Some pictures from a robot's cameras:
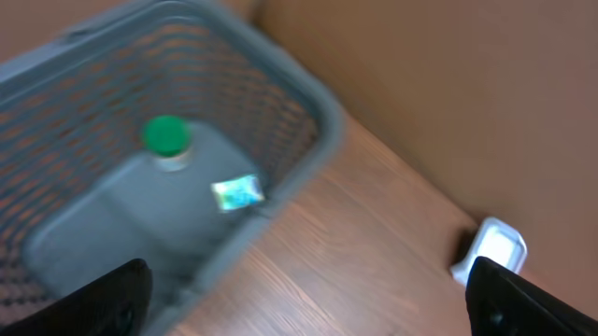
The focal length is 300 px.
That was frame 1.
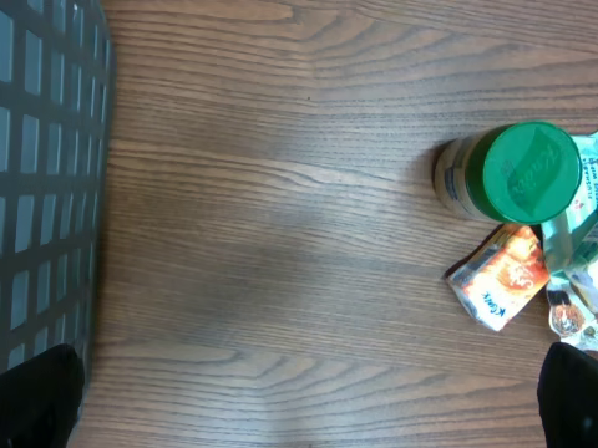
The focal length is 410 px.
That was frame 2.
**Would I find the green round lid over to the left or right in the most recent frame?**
right

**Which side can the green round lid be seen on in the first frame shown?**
left

